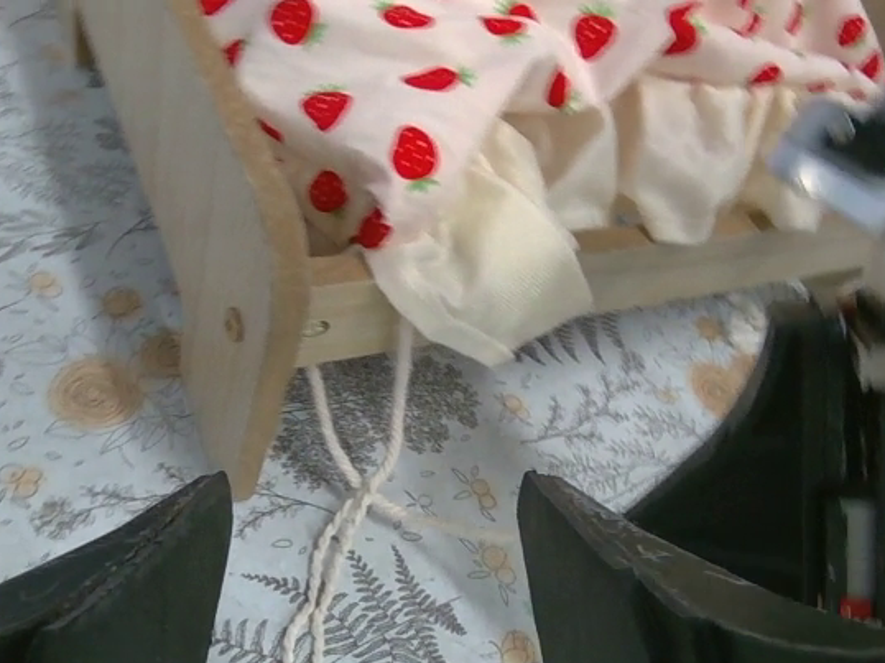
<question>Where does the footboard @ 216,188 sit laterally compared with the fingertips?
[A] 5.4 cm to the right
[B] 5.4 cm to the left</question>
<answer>B</answer>
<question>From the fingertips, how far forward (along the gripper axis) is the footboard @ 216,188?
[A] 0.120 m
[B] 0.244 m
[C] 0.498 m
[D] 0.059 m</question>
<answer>A</answer>
